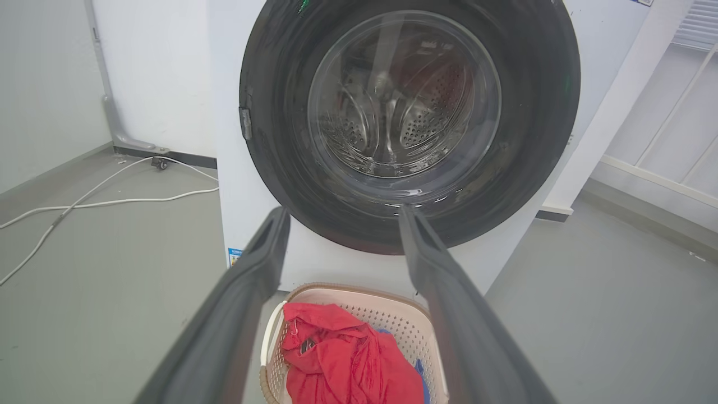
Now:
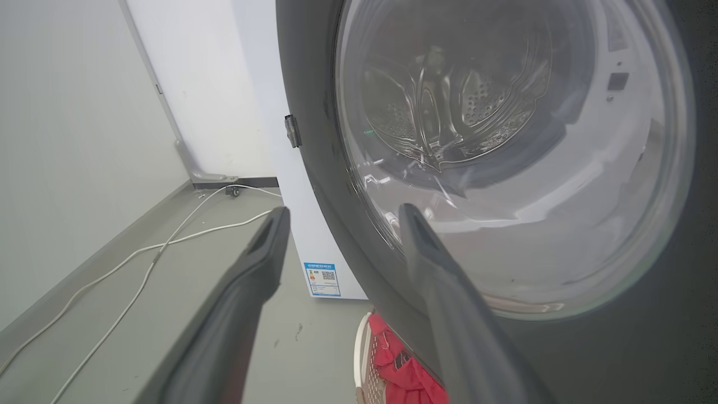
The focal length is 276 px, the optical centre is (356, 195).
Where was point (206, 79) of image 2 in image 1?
[154, 40]
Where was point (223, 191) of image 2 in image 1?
[149, 161]
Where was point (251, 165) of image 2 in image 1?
[186, 140]
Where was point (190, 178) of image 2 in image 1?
[113, 140]
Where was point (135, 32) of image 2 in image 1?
out of view
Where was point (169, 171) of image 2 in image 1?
[90, 128]
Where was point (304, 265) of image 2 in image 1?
[228, 250]
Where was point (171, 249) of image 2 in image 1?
[76, 214]
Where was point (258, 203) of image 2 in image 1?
[187, 181]
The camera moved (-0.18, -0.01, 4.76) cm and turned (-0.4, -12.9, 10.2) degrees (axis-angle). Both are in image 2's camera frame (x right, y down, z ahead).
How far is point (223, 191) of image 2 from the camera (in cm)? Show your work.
In image 1: (149, 161)
Lens distortion: small
Without the rotation = (149, 161) rotated by (0.4, 12.9, -10.2) degrees = (231, 191)
Shift in x = 231 - 223 = 8 px, too small to triangulate
Depth ≈ 121.9 cm
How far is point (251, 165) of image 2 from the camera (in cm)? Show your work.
In image 1: (186, 140)
Lens distortion: small
Without the rotation = (186, 140) rotated by (0.4, 12.9, -10.2) degrees = (256, 166)
Shift in x = 256 - 251 = 5 px, too small to triangulate
Depth ≈ 116.9 cm
